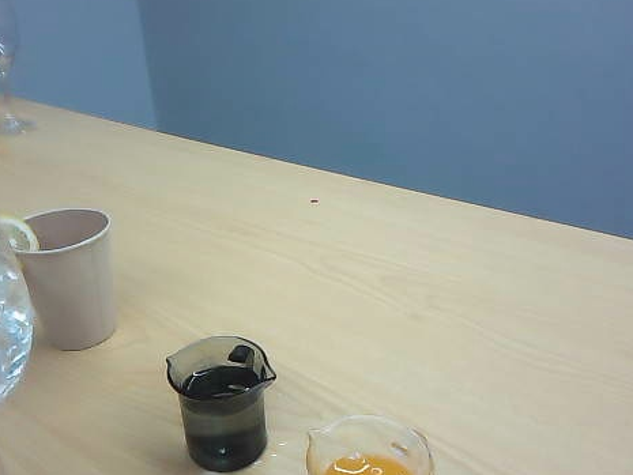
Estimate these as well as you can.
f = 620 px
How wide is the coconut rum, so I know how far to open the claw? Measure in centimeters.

4.6 centimetres

